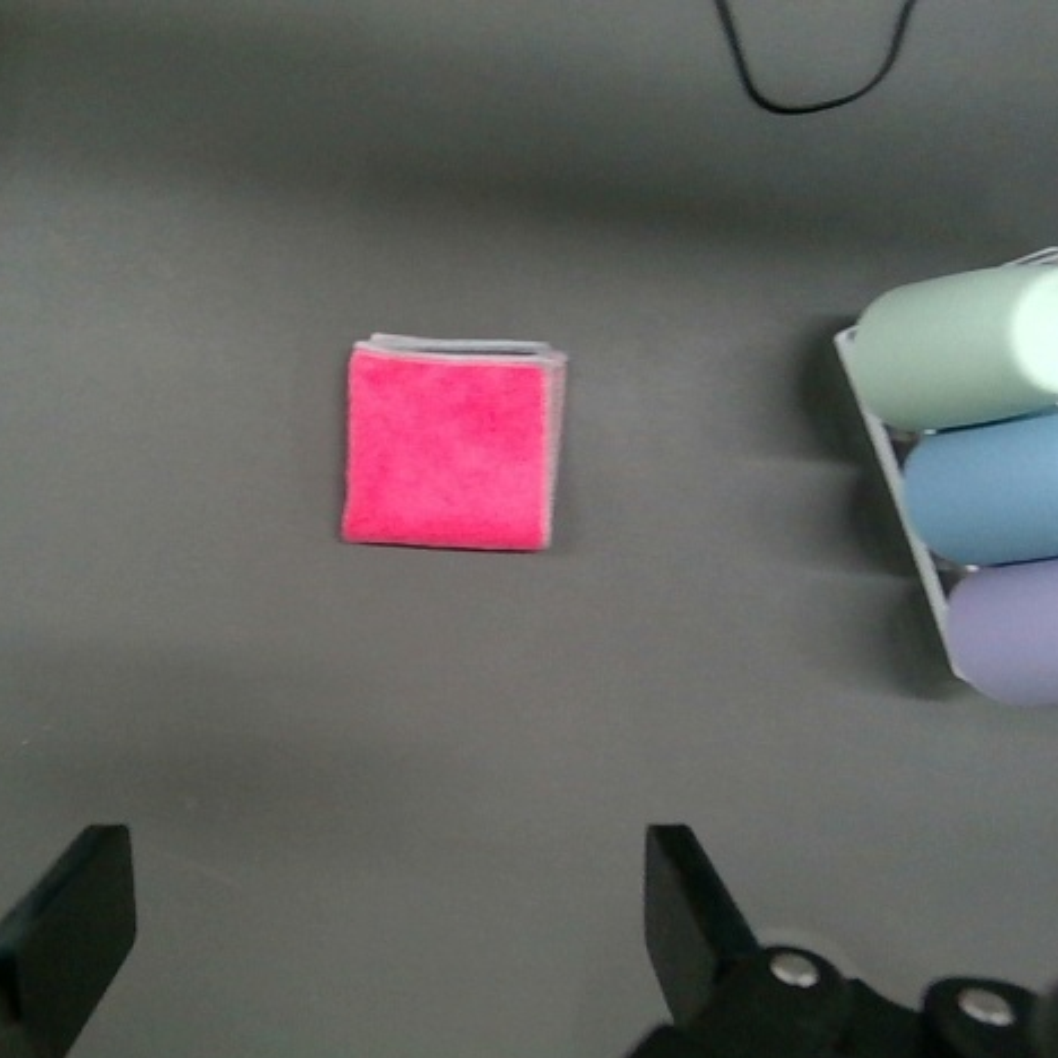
The breadth of the pink cloth is about 0.120 m.
The z-distance from the camera to the pink cloth is 0.503 m.
